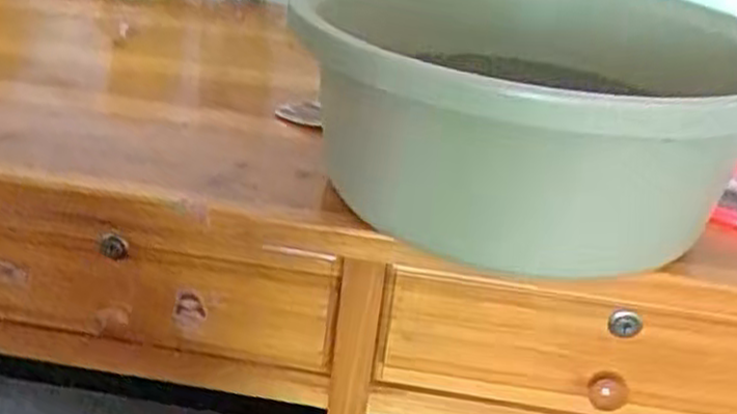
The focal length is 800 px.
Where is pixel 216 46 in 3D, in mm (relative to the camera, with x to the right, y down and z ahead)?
(-180, -190, 933)

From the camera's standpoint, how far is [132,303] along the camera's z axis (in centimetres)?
60.8

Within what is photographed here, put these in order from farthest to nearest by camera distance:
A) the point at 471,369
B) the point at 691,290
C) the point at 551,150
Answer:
1. the point at 471,369
2. the point at 691,290
3. the point at 551,150

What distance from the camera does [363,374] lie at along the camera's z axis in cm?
60.8

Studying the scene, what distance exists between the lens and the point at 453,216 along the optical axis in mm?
578

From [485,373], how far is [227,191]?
0.232 meters

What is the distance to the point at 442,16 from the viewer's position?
2.301 feet

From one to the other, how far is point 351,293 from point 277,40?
430 mm

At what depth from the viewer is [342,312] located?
23.03 inches

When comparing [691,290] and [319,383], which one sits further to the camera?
[319,383]

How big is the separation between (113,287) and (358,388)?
201mm

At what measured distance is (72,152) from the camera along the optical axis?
0.624m

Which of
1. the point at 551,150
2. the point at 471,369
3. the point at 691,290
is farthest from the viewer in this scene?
the point at 471,369

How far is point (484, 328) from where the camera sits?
1.902ft

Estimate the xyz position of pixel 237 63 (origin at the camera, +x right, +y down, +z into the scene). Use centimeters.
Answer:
(-14.7, -16.1, 88.7)

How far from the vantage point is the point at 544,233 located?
1.847ft

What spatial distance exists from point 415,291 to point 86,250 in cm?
24.6

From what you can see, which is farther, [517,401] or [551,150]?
[517,401]

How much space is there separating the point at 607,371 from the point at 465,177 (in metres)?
0.185

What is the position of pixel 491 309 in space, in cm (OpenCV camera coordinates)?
(8.6, 7.2, 56.9)

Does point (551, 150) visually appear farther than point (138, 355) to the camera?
No

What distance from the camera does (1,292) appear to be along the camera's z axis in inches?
24.24

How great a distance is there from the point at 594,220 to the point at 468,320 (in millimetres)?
115
